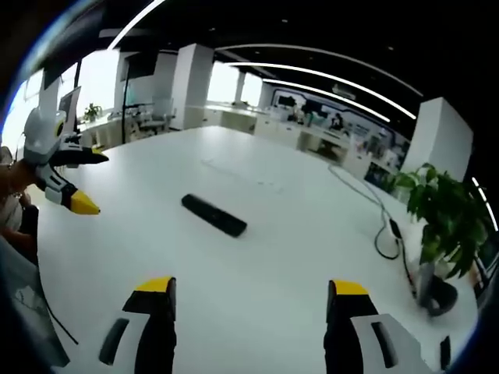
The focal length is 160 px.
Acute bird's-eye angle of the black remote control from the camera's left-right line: 30 deg
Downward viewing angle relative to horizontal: 29 deg
